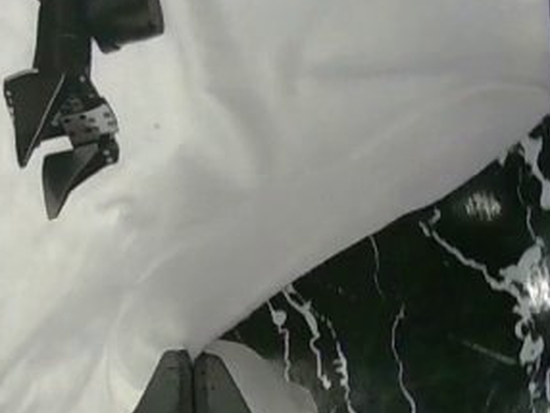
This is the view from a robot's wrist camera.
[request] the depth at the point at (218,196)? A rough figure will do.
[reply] 369 mm
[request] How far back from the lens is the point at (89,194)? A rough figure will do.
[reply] 384 mm
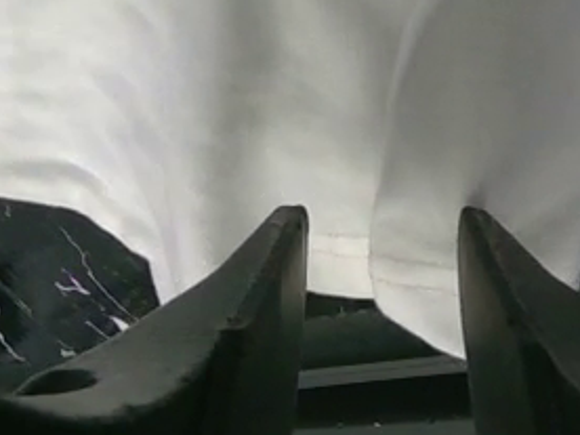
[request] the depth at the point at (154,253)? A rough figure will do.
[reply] 204 mm
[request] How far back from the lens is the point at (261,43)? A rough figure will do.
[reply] 146 mm
